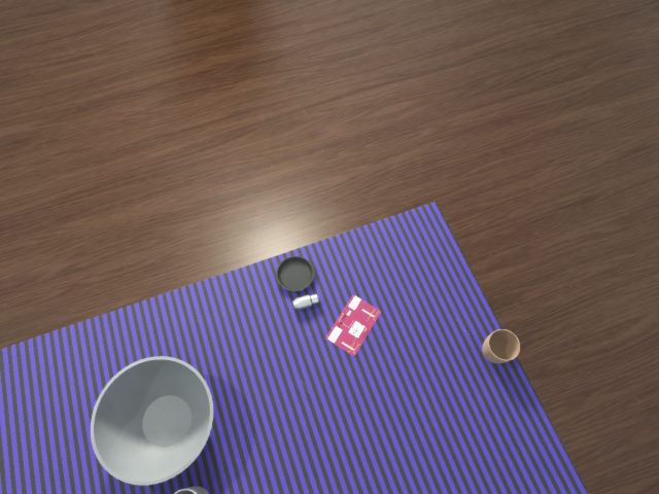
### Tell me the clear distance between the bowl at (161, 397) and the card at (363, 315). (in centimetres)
approximately 19 cm

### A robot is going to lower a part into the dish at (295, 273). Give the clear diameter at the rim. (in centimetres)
approximately 6 cm

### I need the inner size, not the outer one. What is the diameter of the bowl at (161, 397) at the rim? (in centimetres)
approximately 16 cm

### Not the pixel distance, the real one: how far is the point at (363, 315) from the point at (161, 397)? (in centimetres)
approximately 34 cm

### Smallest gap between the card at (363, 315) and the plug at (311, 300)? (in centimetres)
approximately 4 cm

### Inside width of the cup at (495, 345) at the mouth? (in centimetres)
approximately 4 cm

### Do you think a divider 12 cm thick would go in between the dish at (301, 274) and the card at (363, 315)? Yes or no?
no

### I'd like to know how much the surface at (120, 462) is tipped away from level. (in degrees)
approximately 62°

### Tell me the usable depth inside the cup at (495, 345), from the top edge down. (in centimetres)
approximately 3 cm

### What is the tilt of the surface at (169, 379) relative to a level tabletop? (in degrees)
approximately 50°

